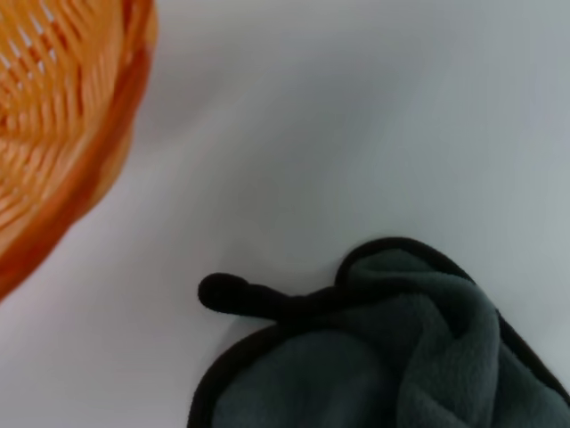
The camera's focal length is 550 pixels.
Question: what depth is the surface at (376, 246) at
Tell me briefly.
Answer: Depth: 0.209 metres.

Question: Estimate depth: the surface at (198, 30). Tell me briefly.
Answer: 0.213 metres or so.

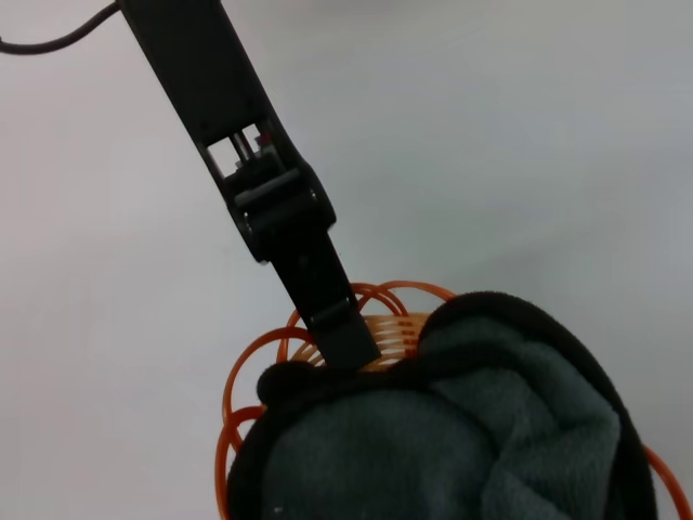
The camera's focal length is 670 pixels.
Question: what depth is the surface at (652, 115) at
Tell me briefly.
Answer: Depth: 0.366 metres.

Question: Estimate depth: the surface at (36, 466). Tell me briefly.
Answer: 0.354 metres or so.

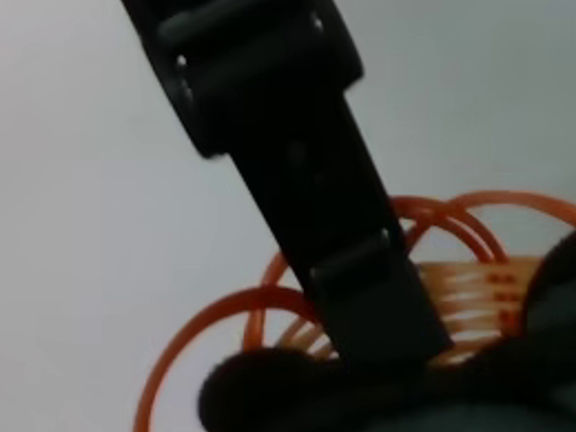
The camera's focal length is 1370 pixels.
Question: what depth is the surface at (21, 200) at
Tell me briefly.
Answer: Depth: 0.377 metres.

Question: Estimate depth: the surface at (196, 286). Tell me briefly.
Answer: 0.361 metres or so.

